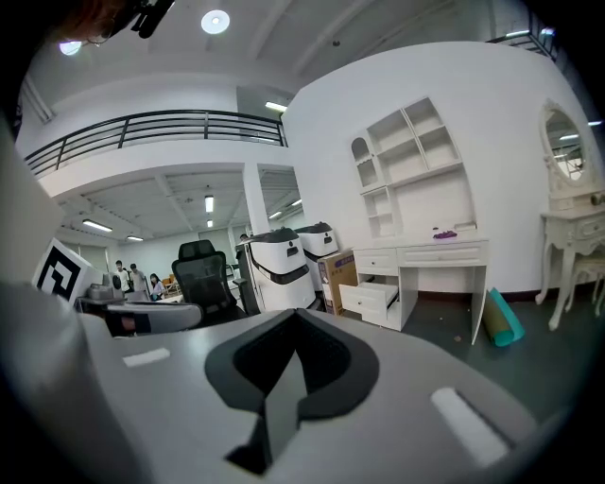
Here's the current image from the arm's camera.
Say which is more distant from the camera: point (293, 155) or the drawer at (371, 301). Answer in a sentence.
Point (293, 155) is further.

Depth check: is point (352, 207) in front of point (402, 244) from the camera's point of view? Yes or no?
No.

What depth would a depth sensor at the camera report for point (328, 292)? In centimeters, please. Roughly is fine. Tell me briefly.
Looks like 142 cm.

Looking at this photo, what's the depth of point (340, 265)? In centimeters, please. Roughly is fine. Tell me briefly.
Maybe 146 cm.

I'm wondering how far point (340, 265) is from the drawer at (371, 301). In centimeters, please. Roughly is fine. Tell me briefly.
Straight line: 62 cm.

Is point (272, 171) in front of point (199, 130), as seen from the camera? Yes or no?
No.

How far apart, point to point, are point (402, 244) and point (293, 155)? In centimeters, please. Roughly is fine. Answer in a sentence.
It comes to 242 cm.

